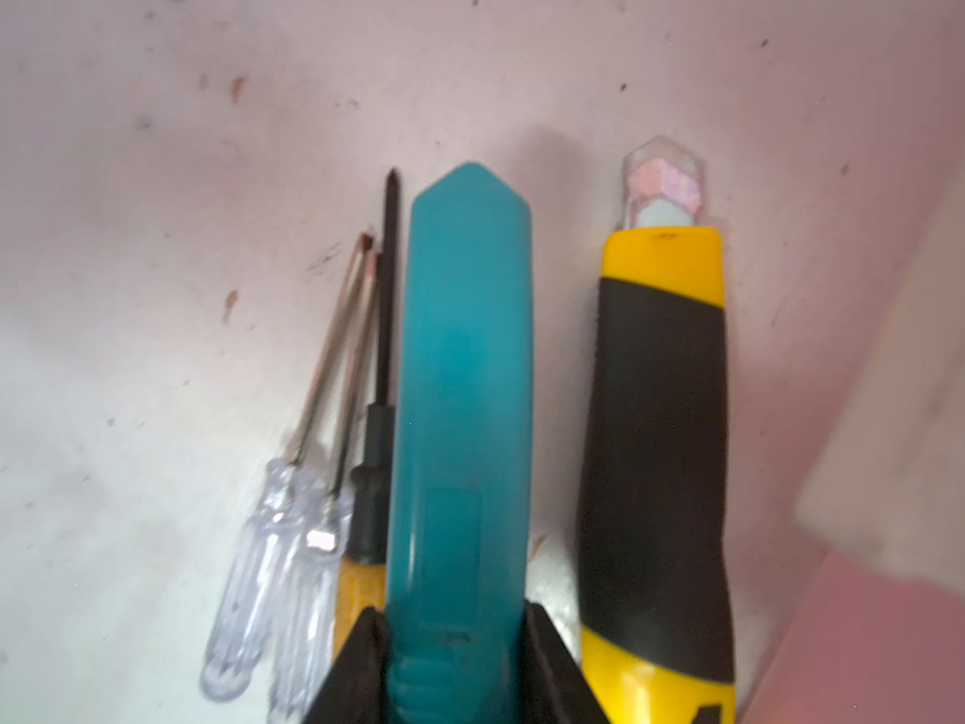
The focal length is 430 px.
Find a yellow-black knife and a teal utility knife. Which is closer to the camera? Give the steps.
Yellow-black knife: at (653, 432), depth ≈ 11.0 cm
Teal utility knife: at (466, 400), depth ≈ 8.3 cm
Depths: 8.3 < 11.0
Closer: teal utility knife
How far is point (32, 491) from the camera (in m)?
0.16
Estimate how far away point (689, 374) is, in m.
0.11
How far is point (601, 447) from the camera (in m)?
0.11
